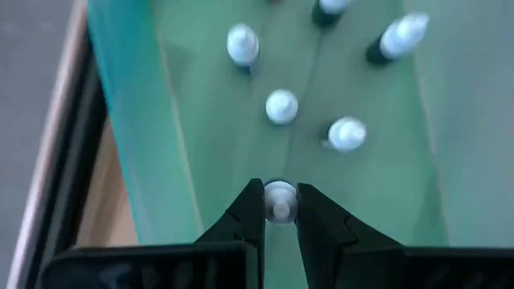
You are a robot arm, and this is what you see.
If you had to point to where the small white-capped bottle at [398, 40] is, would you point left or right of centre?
Right.
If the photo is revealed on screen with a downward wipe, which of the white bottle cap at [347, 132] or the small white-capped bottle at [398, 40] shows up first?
The small white-capped bottle.
